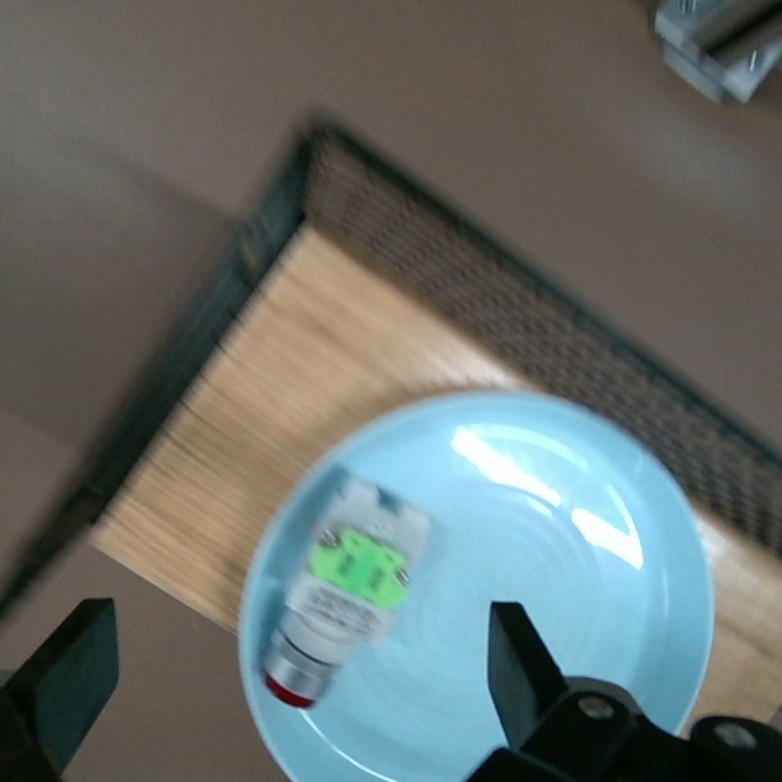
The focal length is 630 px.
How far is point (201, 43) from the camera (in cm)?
37.1
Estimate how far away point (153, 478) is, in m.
0.245
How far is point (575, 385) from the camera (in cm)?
21.2
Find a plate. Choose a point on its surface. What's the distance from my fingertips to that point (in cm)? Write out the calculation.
Where the fingertips would meet: pixel (302, 636), depth ≈ 16.4 cm
Plate: pixel (559, 517), depth ≈ 24.6 cm
Forward = object depth − fingertip depth = 24.6 − 16.4 = 8.2 cm
Right of the fingertips ≈ 9.5 cm
Down from the fingertips ≈ -1.6 cm
Total distance = √(forward² + right² + down²) = √(8.2² + 9.5² + (-1.6)²) = 12.7 cm
